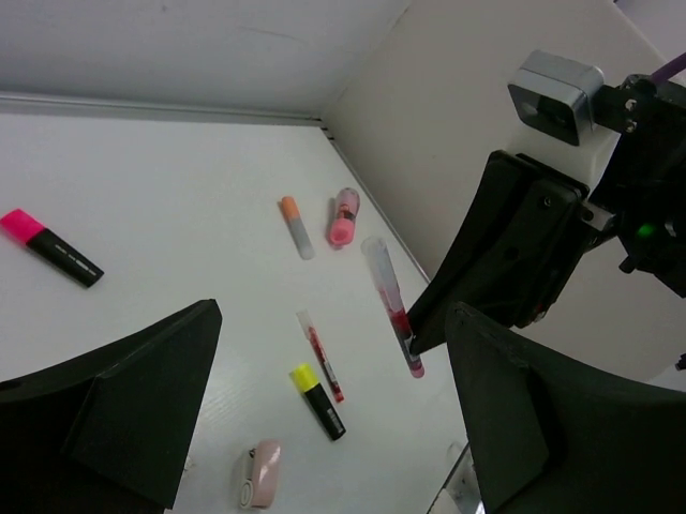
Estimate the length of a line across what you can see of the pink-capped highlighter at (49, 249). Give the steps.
True span ≈ 2.5 cm
Endpoints: (43, 258), (58, 237)
Span in the image = √((58 - 43)² + (258 - 237)²) = 26 px
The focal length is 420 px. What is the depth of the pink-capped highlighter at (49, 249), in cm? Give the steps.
Depth = focal length × true span / span in the image = 420 × 2.5 / 26 = 40.4 cm
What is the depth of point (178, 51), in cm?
64.2
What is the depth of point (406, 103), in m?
0.931
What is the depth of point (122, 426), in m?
0.087
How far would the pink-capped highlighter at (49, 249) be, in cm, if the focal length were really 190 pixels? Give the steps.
Depth = focal length × true span / span in the image = 190 × 2.5 / 26 = 18.3 cm
